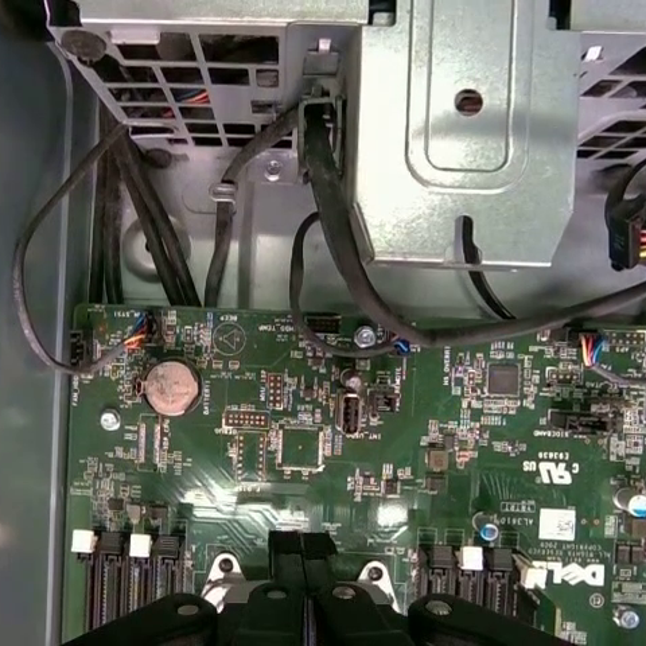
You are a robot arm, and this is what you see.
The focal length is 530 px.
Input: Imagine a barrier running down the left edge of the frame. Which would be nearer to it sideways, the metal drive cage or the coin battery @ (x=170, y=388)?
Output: the coin battery
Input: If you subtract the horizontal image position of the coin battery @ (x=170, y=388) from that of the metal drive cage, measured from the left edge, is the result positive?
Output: yes
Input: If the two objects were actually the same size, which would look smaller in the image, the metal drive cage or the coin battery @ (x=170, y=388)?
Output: the coin battery
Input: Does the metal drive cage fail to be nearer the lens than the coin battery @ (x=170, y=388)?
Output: no
